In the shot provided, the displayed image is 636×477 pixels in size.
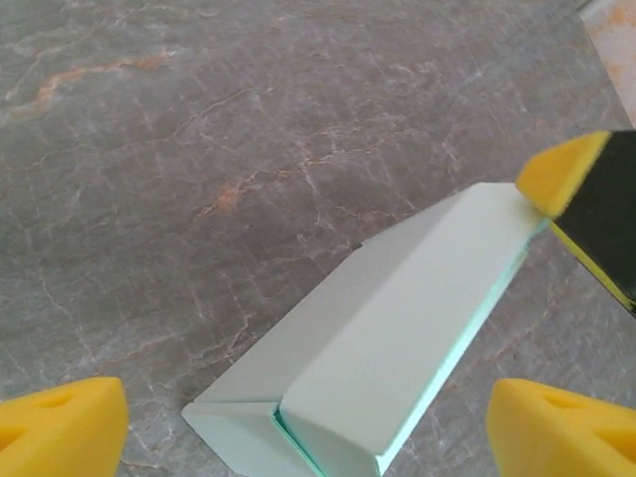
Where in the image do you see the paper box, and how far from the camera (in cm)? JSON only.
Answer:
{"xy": [399, 334], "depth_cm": 15.0}

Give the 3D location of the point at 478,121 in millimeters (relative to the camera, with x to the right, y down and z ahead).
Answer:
(149, -109, 428)

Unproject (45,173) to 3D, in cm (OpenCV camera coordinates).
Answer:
(-14.0, -3.3, 22.7)

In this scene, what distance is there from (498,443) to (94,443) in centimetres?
7.7

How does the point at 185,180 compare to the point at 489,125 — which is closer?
the point at 185,180

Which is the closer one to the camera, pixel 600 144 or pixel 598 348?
pixel 600 144

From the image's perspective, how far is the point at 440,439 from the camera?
28.7cm

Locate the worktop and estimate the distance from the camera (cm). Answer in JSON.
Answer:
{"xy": [167, 125], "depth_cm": 27.0}

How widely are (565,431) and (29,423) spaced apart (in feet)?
0.272

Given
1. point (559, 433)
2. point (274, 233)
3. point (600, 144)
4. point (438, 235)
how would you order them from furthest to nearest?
point (274, 233)
point (438, 235)
point (600, 144)
point (559, 433)

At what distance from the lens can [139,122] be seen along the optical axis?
0.262 m

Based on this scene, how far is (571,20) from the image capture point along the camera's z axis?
24.32 inches

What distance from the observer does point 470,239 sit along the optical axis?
185mm

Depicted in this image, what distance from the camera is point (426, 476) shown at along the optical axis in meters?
0.273

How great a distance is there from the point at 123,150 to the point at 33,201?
5.5 cm

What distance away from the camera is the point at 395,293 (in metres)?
0.171

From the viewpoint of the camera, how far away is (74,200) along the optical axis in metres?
0.229

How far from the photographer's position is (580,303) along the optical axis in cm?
40.6

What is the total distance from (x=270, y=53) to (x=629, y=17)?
1.886 feet
